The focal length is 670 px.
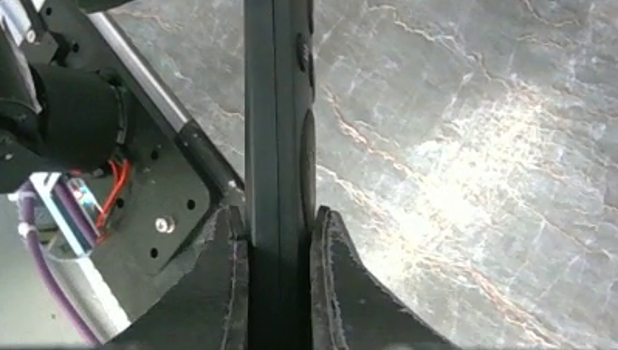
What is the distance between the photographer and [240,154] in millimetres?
376

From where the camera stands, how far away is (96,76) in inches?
15.46

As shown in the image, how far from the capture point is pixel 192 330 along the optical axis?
8.2 cm

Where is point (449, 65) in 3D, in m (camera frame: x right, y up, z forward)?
(0.064, 0.050, 0.303)

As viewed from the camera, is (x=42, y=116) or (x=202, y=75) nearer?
(x=42, y=116)

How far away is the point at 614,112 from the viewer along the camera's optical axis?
0.878 ft

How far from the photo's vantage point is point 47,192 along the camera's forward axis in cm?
45.1

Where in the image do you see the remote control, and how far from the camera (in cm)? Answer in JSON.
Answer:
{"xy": [278, 53], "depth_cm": 12.5}

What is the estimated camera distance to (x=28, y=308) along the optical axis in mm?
460

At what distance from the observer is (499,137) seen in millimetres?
292

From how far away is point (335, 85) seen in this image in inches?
13.17

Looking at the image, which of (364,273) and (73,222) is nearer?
(364,273)

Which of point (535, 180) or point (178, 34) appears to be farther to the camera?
point (178, 34)

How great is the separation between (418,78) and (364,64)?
2.9cm

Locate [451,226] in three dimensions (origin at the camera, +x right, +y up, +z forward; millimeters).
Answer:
(64, -23, 303)

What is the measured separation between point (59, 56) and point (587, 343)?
0.34 meters

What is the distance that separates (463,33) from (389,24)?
0.122ft
